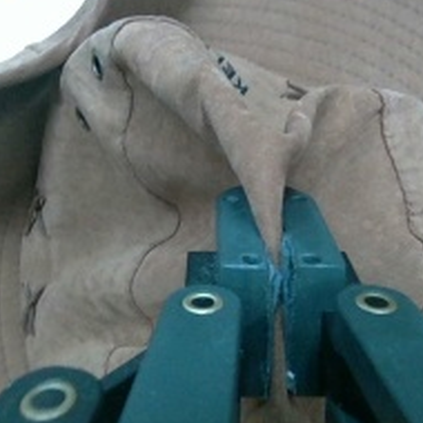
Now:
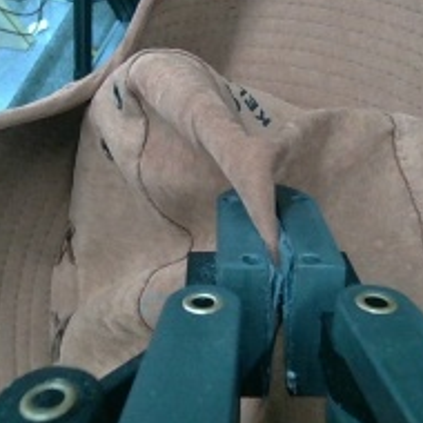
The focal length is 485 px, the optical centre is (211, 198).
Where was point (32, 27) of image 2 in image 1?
out of view
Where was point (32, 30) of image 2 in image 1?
out of view
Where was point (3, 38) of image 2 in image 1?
out of view
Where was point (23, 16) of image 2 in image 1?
out of view
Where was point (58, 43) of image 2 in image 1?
out of view
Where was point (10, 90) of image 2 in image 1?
out of view
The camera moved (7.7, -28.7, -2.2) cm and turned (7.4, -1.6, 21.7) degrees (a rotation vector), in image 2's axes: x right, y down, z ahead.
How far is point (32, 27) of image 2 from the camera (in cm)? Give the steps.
In image 1: out of view, so can't triangulate
Depth by eye ≈ 161.6 cm
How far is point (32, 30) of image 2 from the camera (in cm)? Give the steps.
In image 1: out of view, so can't triangulate
Depth by eye ≈ 161.3 cm
